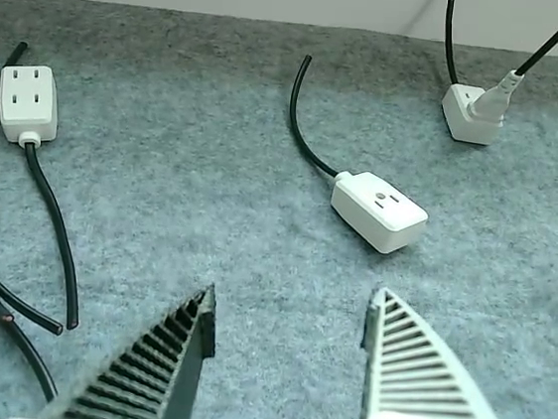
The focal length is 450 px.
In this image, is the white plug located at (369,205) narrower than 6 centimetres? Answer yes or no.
Yes

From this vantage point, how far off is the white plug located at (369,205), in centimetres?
24.5

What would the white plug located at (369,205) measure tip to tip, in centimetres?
5.5

